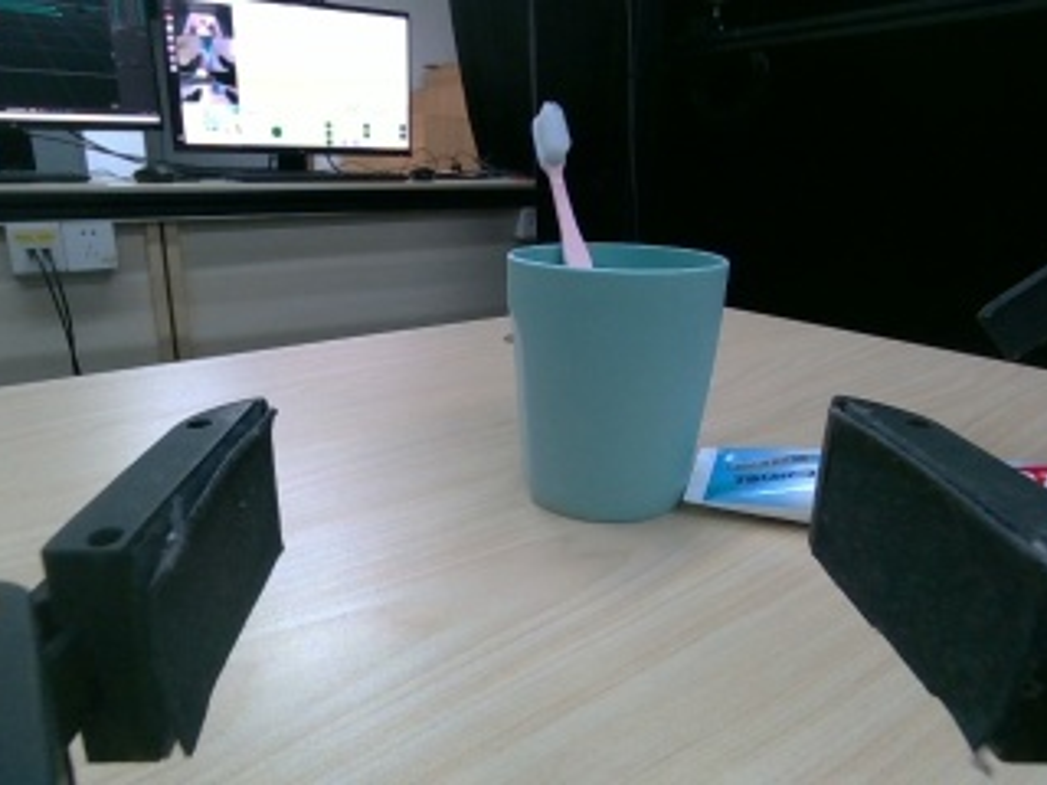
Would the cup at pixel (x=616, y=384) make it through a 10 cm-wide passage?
Yes
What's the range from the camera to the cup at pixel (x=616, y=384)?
25.8 cm from the camera.
